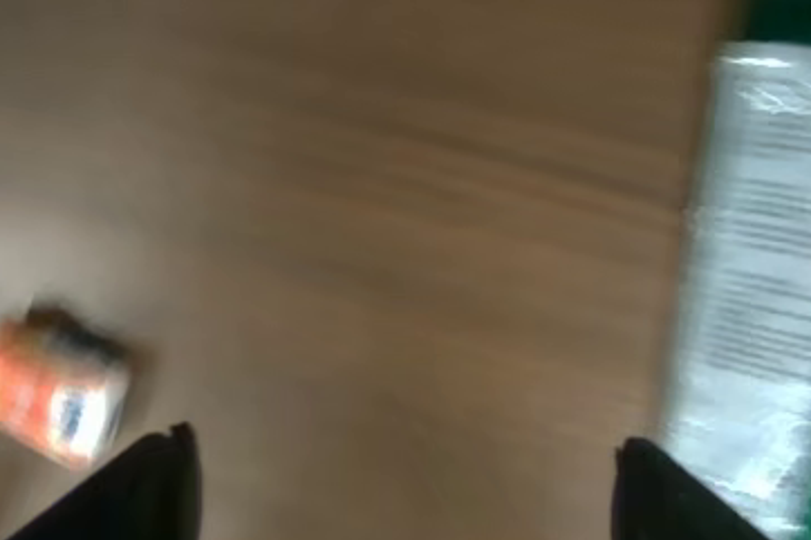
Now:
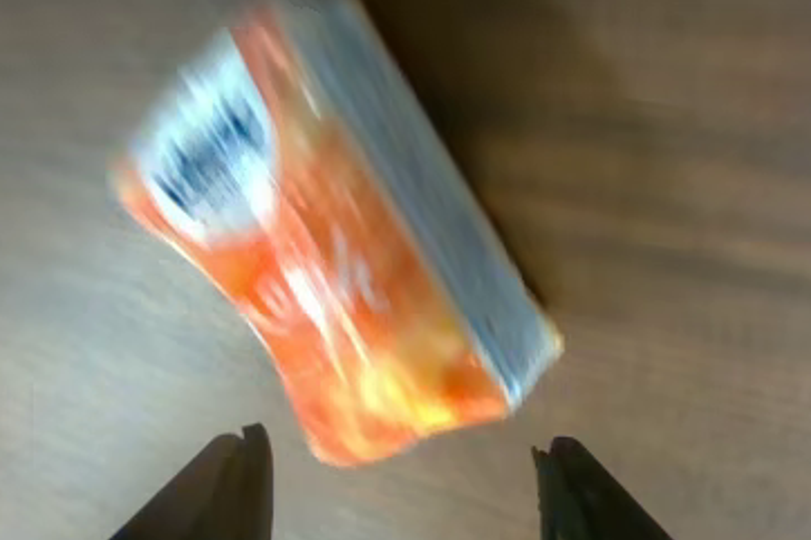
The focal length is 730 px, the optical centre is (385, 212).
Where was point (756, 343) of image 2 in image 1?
[318, 186]
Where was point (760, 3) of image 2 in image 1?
[318, 59]
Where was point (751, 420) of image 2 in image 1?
[317, 221]
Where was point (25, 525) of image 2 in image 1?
out of view
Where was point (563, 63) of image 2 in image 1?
[259, 73]
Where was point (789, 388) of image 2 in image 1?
[329, 205]
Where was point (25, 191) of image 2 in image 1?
[3, 111]
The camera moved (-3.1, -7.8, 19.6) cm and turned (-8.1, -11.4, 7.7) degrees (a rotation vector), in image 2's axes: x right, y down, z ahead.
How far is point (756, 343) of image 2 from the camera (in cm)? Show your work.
Match in image 1: (318, 186)
Lens distortion: small
With the camera's turn undone = (318, 186) rotated by (8.1, 11.4, -7.7) degrees = (454, 81)
Parallax in x = 454 − 756 = -302 px
Pixels from centre = 454 − 385 = 69 px
Depth = (focal length × move right − pixels from centre × move ahead) / parallax = (730 × (-3.1) − 69 × 19.6) / (-302) = (-2263 − 1352.4) / (-302) = -3615.4 / (-302) = 12.0 cm
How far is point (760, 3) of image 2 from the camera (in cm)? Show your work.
Match in image 1: (318, 59)
Lens distortion: small
With the camera's turn undone = (318, 59) rotated by (8.1, 11.4, -7.7) degrees = (436, -52)
Parallax in x = 436 − 760 = -324 px
Pixels from centre = 436 − 385 = 51 px
Depth = (focal length × move right − pixels from centre × move ahead) / parallax = (730 × (-3.1) − 51 × 19.6) / (-324) = (-2263 − 999.6) / (-324) = -3262.6 / (-324) = 10.1 cm
